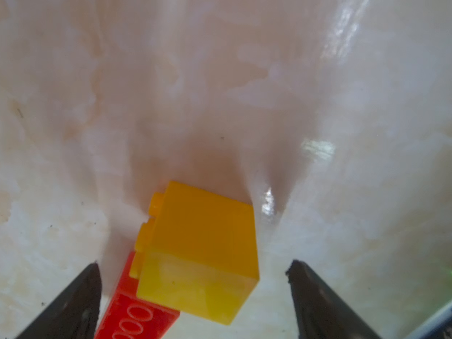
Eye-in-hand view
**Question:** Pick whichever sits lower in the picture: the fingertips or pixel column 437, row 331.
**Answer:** pixel column 437, row 331

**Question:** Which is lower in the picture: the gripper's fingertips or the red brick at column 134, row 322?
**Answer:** the red brick at column 134, row 322

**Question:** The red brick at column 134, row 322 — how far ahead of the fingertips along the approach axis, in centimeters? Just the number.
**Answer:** 0.9

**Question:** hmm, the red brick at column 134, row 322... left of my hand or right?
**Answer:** left

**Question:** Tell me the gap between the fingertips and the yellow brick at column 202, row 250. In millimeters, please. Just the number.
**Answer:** 21

